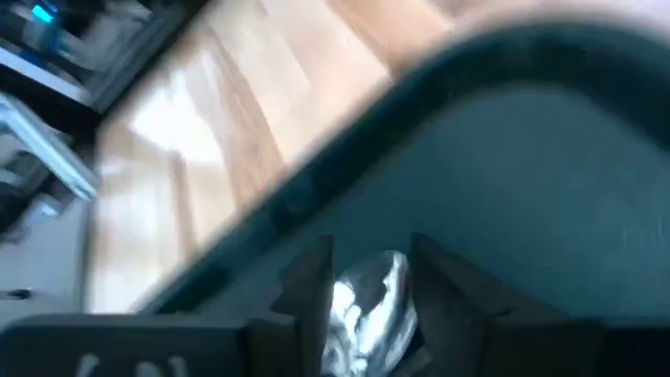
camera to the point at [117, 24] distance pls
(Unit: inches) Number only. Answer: 18.2
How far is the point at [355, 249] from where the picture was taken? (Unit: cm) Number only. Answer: 16.7
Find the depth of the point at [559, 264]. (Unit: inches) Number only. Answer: 4.7
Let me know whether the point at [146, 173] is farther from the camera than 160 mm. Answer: yes
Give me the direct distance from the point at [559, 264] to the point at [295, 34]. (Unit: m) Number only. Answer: 0.242
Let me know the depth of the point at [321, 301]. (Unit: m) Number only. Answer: 0.085
